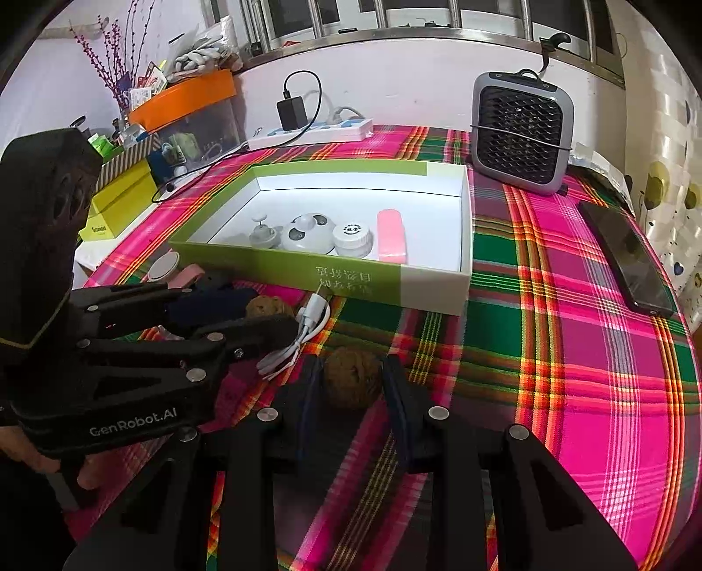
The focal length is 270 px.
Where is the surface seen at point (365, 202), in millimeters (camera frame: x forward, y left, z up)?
(251, -16, 89)

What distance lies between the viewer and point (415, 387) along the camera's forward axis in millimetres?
94

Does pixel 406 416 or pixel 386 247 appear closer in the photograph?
pixel 406 416

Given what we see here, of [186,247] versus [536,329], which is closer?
[536,329]

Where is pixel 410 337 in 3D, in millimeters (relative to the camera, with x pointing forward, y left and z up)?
(149, -34, -24)

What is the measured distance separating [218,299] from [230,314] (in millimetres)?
13

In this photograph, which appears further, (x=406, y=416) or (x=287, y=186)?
(x=287, y=186)

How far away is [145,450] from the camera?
0.371 ft

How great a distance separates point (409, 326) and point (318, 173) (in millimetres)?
201

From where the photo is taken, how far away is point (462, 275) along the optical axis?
0.421 ft

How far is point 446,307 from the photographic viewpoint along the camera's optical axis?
5.89 inches

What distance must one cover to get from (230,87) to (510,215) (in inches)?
25.16

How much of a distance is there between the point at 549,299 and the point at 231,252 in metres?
0.226

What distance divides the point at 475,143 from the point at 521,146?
0.183 feet

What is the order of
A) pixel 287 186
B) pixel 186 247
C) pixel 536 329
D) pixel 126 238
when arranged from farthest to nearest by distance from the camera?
pixel 126 238 → pixel 287 186 → pixel 186 247 → pixel 536 329

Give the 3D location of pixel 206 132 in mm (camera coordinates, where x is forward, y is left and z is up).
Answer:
(476, 328, 374)

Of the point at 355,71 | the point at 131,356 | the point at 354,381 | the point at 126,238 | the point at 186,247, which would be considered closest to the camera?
the point at 131,356

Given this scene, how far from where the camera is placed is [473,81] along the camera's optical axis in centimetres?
34.0

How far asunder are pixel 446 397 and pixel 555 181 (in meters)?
0.259

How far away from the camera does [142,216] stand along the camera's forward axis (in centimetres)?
38.4

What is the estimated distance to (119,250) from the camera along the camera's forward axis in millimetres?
310

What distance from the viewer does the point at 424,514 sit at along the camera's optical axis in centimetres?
8.6

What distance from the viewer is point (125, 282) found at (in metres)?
0.244
